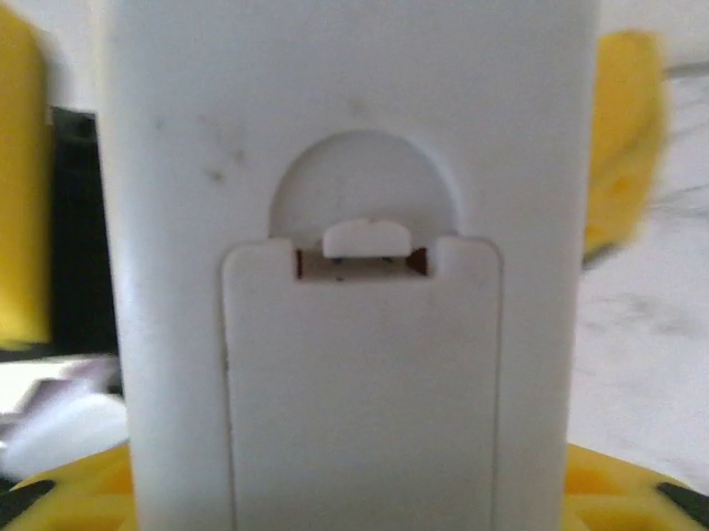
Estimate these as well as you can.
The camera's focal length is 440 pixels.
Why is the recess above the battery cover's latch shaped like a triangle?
It isn't a triangle; the recess above the latch is a rounded half-circle.
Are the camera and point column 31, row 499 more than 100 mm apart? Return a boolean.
False
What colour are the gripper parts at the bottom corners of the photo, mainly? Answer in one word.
Yellow
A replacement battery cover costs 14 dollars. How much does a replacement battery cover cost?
14 dollars
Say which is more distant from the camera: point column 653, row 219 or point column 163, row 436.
Point column 653, row 219.
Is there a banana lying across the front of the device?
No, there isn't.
